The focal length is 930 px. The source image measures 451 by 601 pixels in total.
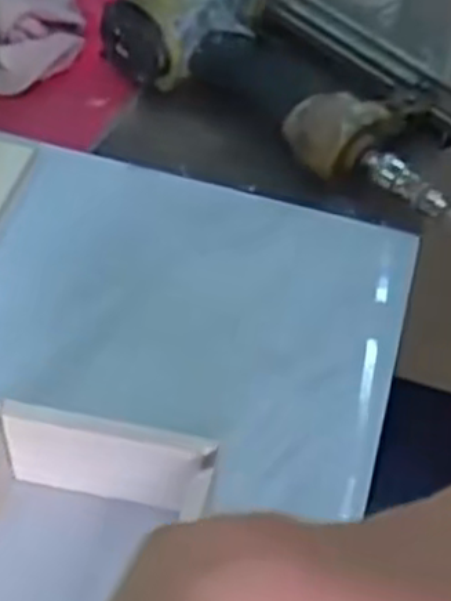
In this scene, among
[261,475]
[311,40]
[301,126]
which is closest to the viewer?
[261,475]

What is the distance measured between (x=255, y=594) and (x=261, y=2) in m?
0.539

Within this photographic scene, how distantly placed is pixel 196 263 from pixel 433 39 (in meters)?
0.296

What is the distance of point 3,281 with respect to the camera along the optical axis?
50.9 centimetres

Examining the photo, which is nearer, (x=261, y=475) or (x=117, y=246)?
(x=261, y=475)

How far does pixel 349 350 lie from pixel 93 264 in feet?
0.484

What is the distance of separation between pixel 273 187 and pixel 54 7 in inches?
8.78

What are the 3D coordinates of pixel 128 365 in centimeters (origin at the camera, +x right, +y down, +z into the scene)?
(-5.0, 3.3, 47.6)

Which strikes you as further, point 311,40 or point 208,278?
point 311,40

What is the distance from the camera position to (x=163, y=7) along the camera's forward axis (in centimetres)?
59.5

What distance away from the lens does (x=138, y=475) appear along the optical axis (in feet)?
1.357

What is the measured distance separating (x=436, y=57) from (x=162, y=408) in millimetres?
369

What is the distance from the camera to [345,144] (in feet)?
1.798

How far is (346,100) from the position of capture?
0.563 m

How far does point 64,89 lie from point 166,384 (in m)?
0.257

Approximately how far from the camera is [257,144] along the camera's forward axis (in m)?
0.582

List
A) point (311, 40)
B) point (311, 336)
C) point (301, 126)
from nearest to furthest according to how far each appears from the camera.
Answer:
point (311, 336), point (301, 126), point (311, 40)

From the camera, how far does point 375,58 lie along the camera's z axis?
2.070 ft

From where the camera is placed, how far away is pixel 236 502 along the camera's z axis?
43.9 cm

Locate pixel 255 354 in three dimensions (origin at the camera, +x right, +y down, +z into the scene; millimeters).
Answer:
(15, 27, 490)

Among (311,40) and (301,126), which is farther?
(311,40)

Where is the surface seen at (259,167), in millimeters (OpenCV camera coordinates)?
(21, -83, 577)

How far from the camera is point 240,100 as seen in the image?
0.597 metres
